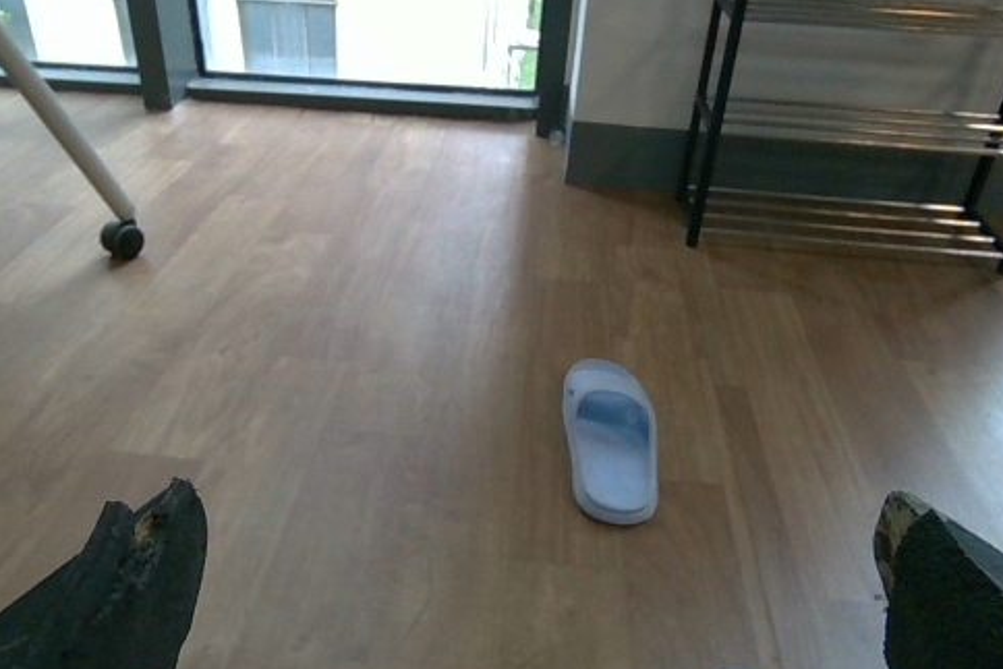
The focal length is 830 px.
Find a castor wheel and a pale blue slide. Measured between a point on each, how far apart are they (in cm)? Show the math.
Castor wheel: at (121, 237), depth ≈ 121.2 cm
Pale blue slide: at (610, 419), depth ≈ 88.4 cm
Gap in the image plane ≈ 69.8 cm
Depth gap = 121.2 - 88.4 = 32.8 cm
Distance = sqrt(gap in the image plane^2 + depth gap^2) = sqrt(69.8^2 + 32.8^2) = 77.1 cm
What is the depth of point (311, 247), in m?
1.285
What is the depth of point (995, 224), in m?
1.419
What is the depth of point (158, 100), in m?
1.829
